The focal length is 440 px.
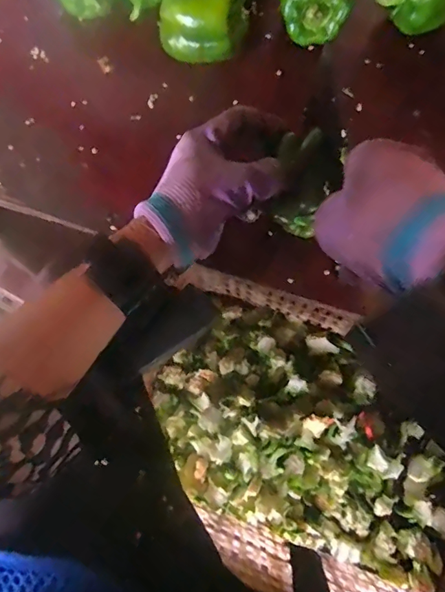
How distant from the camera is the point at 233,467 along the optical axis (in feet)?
2.113

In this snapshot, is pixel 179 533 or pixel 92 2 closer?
pixel 179 533

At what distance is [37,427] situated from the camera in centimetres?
26.2

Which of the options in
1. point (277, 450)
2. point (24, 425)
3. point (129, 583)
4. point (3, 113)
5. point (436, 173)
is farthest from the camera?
point (277, 450)

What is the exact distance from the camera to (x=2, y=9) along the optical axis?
1.525ft

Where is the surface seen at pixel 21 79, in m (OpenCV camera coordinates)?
(-0.202, -0.218, 0.434)

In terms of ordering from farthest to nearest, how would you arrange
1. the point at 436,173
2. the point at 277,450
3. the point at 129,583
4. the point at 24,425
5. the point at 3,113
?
the point at 277,450 > the point at 3,113 > the point at 129,583 > the point at 24,425 > the point at 436,173

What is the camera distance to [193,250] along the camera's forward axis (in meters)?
0.300

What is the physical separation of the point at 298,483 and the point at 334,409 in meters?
0.117

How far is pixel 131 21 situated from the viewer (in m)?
0.443

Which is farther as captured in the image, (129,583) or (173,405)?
(173,405)

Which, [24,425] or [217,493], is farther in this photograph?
[217,493]

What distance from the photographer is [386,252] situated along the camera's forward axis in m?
0.185

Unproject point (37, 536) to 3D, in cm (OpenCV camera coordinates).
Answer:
(-13.1, 17.1, 31.3)

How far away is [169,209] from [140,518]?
0.781 ft

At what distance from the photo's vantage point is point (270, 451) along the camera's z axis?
62.1 centimetres

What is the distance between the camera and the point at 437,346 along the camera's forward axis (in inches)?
6.75

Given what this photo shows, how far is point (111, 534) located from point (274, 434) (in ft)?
1.057

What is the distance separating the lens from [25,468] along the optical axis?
0.830 feet

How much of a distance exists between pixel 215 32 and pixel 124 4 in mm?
120

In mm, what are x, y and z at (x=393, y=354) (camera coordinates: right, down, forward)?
(69, 24, 181)

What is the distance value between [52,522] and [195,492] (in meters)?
0.347

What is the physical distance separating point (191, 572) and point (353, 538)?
1.282 ft
